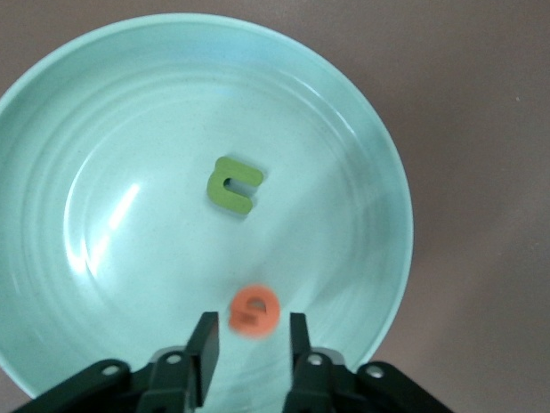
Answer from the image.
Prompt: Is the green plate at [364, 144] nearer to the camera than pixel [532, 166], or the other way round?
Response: Closer: the green plate at [364, 144]

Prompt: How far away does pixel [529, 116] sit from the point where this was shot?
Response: 7.6 in, roughly.

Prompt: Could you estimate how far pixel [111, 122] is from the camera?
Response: I'd say 6.2 in.

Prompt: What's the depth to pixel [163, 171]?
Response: Looks like 6.5 in.

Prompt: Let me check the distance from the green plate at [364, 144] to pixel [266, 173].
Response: Somewhere around 1.9 in.

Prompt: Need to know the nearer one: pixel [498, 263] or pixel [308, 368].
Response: That would be pixel [308, 368].

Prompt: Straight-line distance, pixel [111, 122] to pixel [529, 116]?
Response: ~8.8 in

